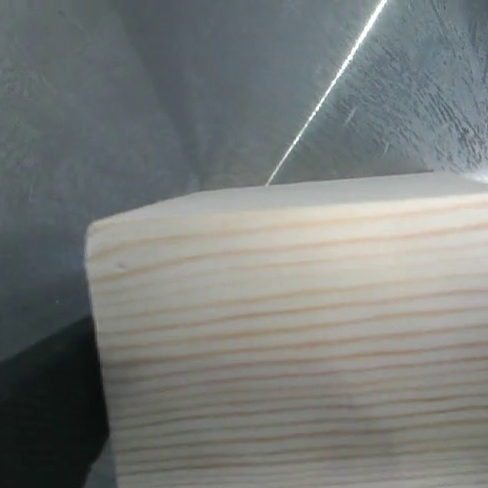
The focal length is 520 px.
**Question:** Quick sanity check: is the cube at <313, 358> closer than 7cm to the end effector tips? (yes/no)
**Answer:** Yes.

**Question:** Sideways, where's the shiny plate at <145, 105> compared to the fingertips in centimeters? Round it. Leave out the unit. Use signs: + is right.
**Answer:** -6

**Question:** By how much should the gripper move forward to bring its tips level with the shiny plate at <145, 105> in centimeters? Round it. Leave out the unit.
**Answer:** 7

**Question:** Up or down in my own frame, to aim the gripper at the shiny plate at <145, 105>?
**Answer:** up

